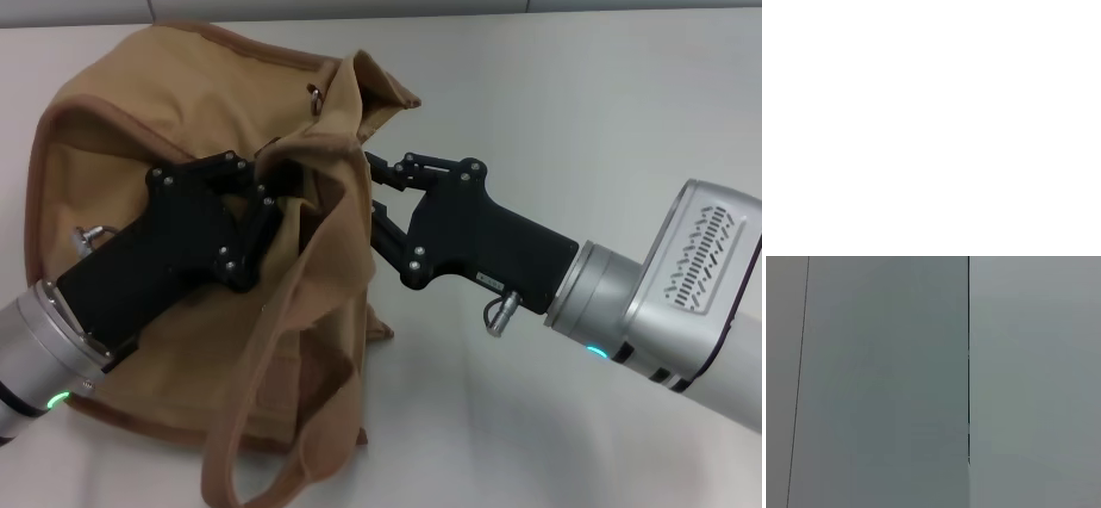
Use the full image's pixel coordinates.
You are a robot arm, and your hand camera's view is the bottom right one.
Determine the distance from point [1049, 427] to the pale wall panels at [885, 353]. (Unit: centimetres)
Approximately 32.6 centimetres.
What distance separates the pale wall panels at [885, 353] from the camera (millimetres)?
722 millimetres from the camera.
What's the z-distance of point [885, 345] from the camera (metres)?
About 0.725 metres.
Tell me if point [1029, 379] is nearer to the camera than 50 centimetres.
no
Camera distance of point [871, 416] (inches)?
That's 26.7 inches.
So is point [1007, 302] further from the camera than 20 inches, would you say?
yes
